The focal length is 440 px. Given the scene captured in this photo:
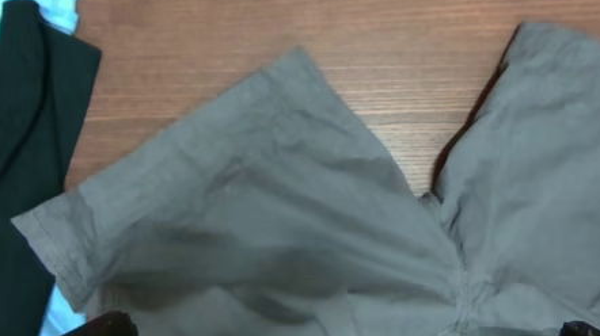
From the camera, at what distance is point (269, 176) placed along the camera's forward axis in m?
0.40

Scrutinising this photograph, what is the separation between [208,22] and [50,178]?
187 millimetres

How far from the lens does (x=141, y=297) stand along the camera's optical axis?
1.170 ft

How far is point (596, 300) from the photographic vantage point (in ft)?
1.22

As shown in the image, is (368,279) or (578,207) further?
(578,207)

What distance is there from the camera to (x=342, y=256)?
15.26 inches

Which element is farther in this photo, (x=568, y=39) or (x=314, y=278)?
(x=568, y=39)

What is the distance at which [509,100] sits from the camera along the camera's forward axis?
396mm

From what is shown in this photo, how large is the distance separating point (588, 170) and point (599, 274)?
10.1cm

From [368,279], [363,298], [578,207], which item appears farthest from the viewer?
[578,207]

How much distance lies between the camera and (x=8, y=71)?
37.8 cm

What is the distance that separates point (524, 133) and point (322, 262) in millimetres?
226

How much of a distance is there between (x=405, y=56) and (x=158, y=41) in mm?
227

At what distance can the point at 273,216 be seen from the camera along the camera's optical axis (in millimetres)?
394

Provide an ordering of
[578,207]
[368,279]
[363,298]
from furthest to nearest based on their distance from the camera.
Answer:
1. [578,207]
2. [368,279]
3. [363,298]

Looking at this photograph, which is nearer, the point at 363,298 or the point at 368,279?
the point at 363,298

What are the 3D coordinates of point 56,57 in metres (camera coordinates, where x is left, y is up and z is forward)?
(0.199, 0.091, 0.388)

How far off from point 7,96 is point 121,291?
0.18 meters

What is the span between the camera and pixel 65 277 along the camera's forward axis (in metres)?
0.35

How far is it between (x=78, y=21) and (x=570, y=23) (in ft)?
1.55

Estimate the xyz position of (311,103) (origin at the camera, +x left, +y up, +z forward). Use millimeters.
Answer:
(-12, 59, 407)

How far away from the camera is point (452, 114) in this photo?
0.41 metres

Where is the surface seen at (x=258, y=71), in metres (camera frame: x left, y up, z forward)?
(0.036, 0.088, 0.409)
